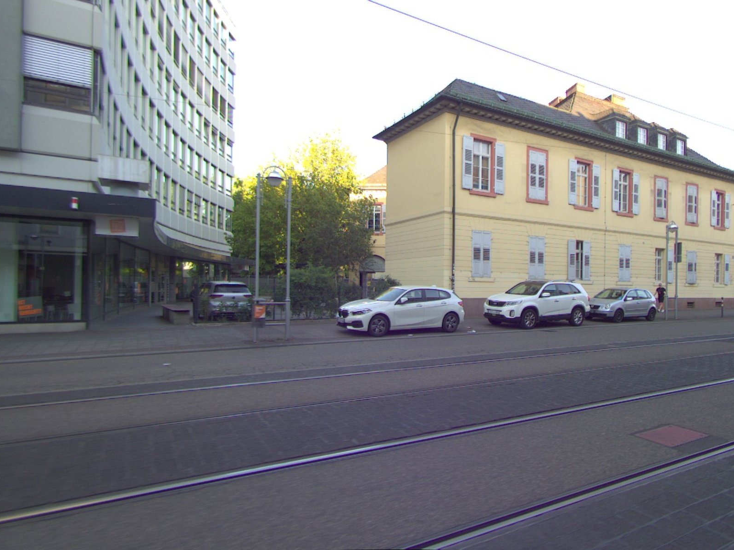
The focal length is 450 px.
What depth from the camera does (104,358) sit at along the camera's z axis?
945 centimetres

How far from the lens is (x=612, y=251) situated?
2456 cm

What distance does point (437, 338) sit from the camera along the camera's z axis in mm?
12412

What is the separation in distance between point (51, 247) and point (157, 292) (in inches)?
248

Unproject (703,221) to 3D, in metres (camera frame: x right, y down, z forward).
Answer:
(22.49, -3.46, 28.83)

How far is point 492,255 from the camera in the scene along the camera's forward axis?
2057 centimetres

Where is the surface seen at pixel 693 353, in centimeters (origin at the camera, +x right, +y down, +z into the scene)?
(669, 154, 880)

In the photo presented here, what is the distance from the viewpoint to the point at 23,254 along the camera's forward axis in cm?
2713

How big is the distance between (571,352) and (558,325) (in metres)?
7.95

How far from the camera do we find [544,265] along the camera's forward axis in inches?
870

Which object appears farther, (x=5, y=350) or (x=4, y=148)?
(x=4, y=148)

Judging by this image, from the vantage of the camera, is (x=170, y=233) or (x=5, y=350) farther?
(x=170, y=233)

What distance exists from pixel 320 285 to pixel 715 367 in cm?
1291

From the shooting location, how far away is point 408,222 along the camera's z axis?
21.8 m

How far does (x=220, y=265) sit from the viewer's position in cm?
4515

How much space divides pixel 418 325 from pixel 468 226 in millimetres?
6588

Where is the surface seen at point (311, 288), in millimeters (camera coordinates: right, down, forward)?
(-2082, 473, 17263)

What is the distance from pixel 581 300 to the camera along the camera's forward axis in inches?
682

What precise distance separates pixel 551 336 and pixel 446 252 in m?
7.50

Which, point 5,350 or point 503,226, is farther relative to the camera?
point 503,226

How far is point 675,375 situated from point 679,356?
222 cm

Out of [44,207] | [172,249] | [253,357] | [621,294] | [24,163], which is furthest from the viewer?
[172,249]

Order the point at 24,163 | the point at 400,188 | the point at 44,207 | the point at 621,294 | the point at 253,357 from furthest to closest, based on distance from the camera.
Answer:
1. the point at 400,188
2. the point at 621,294
3. the point at 24,163
4. the point at 44,207
5. the point at 253,357
